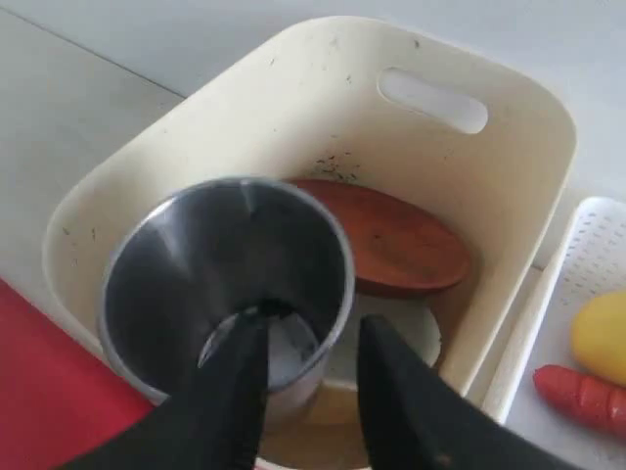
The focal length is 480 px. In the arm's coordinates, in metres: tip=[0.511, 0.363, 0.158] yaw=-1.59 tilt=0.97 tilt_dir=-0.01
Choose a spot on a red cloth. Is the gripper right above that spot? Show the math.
Red cloth: pixel (64, 403)
Going straight down, the gripper lands at: (309, 460)
Gap right in the image ≈ -0.142 m
Gap up in the image ≈ 0.029 m
Image right, in the arm's axes = (cos(yaw), sin(yaw)) = (cos(-1.59), sin(-1.59)) = (-0.019, -1.000)
Image up, in the arm's axes = (-sin(yaw), cos(yaw)) = (1.000, -0.019)
Move = gap right × image right + gap up × image up = -0.142 × (-0.019, -1.000) + 0.029 × (1.000, -0.019) = (0.032, 0.141) m
Target = tip + move = (0.511, 0.363) + (0.032, 0.141) = (0.543, 0.504) m
Length of the move = √(0.032² + 0.141²) = 0.145 m
Lined up (within 0.02 m)? 0.145 ≥ 0.02, so no
